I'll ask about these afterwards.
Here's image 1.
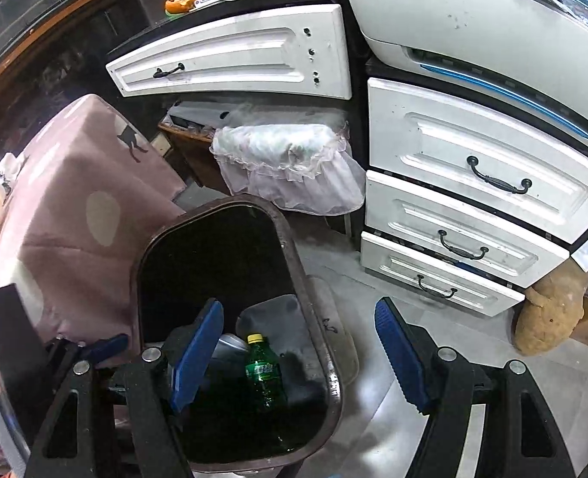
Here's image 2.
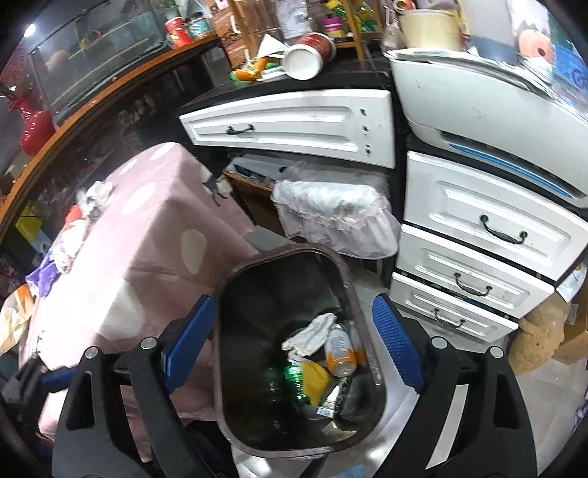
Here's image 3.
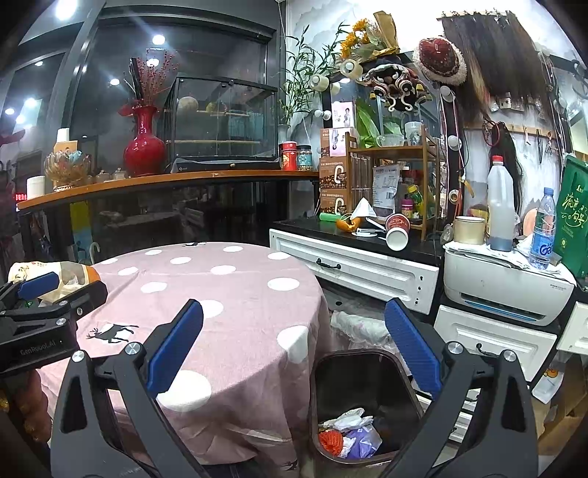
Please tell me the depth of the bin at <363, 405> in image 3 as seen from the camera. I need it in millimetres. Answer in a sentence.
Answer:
The depth at the bin at <363, 405> in image 3 is 502 mm.
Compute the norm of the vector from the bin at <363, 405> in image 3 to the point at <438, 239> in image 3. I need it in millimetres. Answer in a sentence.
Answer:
Going straight from the bin at <363, 405> in image 3 to the point at <438, 239> in image 3 covers 586 mm.
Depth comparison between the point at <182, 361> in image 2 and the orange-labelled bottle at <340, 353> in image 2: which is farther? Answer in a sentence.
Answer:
As for the point at <182, 361> in image 2 and the orange-labelled bottle at <340, 353> in image 2, the farther away is the orange-labelled bottle at <340, 353> in image 2.
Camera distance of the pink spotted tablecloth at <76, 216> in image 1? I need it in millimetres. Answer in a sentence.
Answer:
Seen from the camera, the pink spotted tablecloth at <76, 216> in image 1 lies at a depth of 201 mm.
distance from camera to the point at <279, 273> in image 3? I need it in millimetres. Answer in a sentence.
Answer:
The camera is separated from the point at <279, 273> in image 3 by 556 mm.
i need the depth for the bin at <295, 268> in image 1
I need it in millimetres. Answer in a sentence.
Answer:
The bin at <295, 268> in image 1 appears at a camera distance of 253 mm.
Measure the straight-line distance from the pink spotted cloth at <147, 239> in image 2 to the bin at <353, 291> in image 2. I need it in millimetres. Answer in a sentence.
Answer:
In the real scene, the pink spotted cloth at <147, 239> in image 2 and the bin at <353, 291> in image 2 are separated by 255 mm, point to point.
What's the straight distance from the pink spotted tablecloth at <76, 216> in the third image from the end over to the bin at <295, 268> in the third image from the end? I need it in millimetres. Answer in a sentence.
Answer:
The actual distance between the pink spotted tablecloth at <76, 216> in the third image from the end and the bin at <295, 268> in the third image from the end is close to 234 mm.
